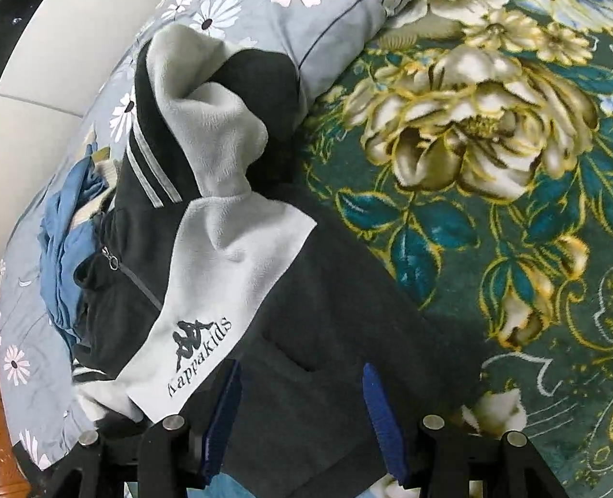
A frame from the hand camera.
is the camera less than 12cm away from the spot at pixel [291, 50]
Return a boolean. False
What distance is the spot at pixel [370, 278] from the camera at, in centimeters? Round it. 23cm or so.
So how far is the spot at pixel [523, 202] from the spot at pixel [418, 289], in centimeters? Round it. Around 12cm, point to point.
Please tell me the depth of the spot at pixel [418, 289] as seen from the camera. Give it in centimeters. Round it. It's roughly 23cm from the lens.
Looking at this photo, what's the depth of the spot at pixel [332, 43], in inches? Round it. Roughly 10in.
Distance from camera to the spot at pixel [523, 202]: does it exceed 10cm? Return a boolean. True
